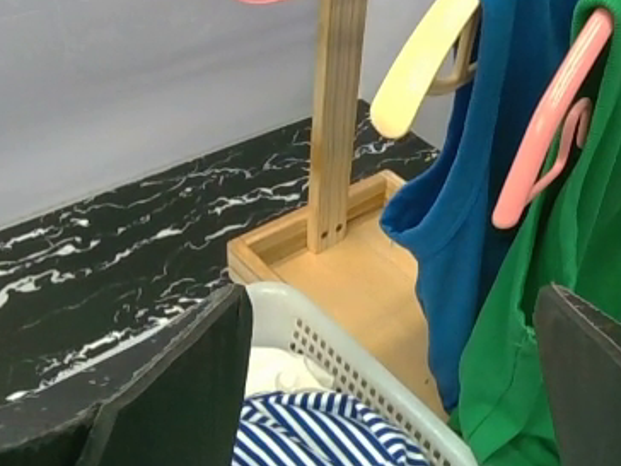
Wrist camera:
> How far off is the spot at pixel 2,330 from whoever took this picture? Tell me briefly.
Roughly 70.1 cm.
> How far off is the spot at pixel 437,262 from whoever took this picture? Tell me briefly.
Roughly 43.0 cm.
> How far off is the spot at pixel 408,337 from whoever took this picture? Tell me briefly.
Roughly 69.6 cm.
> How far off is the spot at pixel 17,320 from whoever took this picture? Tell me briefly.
Roughly 71.1 cm.
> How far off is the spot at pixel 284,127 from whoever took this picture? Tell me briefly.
Roughly 99.8 cm.
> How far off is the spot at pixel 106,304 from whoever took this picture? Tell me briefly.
Roughly 72.9 cm.
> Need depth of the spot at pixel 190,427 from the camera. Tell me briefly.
That's 11.1 cm.
